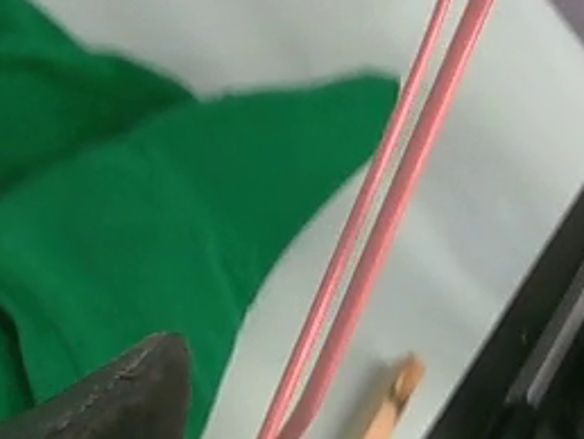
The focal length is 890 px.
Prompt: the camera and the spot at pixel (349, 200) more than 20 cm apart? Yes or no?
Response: Yes.

